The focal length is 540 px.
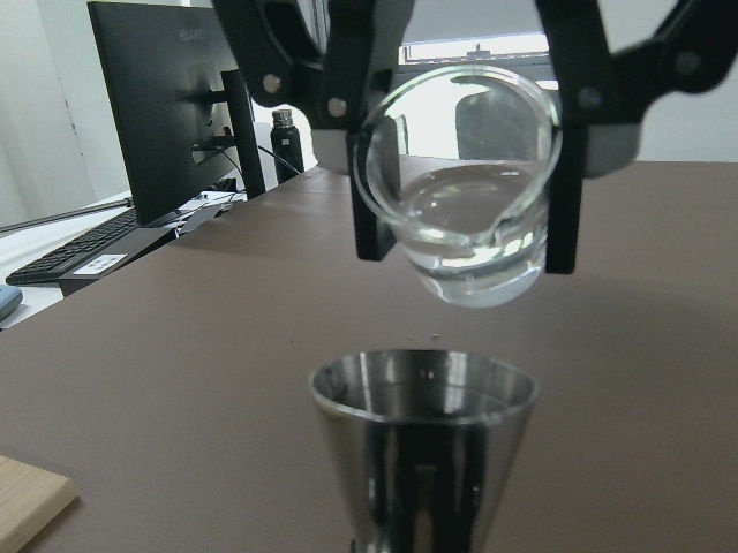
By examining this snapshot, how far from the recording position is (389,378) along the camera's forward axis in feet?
0.426

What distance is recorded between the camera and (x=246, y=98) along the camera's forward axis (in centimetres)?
100.5

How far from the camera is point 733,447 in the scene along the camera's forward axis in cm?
36.3

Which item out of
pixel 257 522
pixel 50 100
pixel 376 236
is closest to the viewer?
pixel 376 236

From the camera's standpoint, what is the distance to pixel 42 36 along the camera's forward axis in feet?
6.303

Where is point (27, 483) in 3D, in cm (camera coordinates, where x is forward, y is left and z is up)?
(36.5, 23.5, -14.0)

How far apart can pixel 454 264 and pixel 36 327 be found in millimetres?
630

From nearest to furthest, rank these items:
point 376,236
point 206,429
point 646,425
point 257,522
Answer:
point 376,236
point 257,522
point 646,425
point 206,429

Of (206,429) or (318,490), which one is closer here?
(318,490)

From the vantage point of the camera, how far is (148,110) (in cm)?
83.2

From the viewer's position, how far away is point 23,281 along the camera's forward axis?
98.7 cm

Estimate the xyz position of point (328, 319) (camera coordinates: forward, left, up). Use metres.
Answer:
(0.577, 0.045, -0.043)

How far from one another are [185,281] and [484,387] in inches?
25.11

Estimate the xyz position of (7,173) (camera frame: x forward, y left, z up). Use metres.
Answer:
(2.225, 1.510, 0.444)

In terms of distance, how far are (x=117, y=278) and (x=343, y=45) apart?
27.29 inches

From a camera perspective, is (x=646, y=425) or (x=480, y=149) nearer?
(x=480, y=149)

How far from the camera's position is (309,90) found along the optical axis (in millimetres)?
144

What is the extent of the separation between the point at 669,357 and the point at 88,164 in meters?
2.214

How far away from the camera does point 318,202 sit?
0.981 metres

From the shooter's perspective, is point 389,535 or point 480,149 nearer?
point 389,535

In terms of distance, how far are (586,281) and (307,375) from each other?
335 millimetres

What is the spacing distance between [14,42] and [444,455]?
2456 millimetres

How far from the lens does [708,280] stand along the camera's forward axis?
0.584 m
